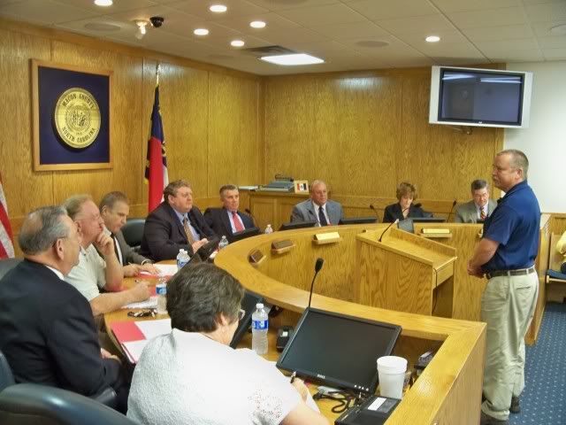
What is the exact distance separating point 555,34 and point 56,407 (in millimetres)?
5092

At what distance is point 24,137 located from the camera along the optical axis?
4.75 meters

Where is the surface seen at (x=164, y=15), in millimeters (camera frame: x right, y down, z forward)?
(-931, -1551, 4387)

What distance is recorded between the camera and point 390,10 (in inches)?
163

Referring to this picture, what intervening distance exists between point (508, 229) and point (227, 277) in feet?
6.58

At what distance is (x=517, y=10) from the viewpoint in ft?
13.5

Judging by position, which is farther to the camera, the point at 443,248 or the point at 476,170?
the point at 476,170

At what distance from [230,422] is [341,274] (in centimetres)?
343

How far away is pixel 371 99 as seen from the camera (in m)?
7.28

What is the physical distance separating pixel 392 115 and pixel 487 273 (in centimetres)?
426

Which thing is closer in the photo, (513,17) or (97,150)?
(513,17)

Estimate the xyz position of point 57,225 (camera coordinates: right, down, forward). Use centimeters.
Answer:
(-84, 5, 207)

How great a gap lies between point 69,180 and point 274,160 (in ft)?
11.2

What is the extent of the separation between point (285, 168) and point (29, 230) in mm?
6011

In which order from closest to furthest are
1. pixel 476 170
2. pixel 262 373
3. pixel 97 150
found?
pixel 262 373 < pixel 97 150 < pixel 476 170

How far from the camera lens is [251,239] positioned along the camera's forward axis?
3861 millimetres

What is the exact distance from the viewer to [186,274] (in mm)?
1600

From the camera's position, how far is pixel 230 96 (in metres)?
7.32

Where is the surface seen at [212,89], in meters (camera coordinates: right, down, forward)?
(-0.88, -1.54, 6.98)

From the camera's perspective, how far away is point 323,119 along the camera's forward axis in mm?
7602

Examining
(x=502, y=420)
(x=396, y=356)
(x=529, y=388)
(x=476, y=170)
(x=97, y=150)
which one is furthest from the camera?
(x=476, y=170)

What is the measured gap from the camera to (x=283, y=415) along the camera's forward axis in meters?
1.27

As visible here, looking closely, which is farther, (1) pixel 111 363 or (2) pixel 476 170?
(2) pixel 476 170
